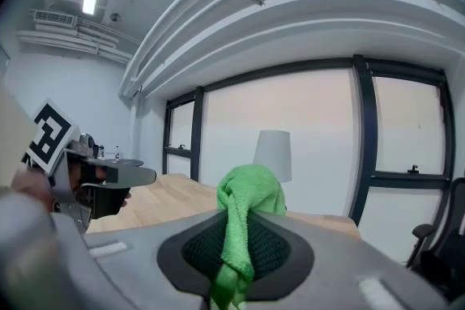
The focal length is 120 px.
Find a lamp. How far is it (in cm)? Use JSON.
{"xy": [273, 146], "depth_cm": 38.3}
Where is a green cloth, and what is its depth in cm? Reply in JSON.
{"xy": [250, 186], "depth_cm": 10.3}
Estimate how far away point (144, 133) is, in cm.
195.8
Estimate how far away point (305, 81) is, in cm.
82.8
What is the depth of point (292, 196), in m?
0.896
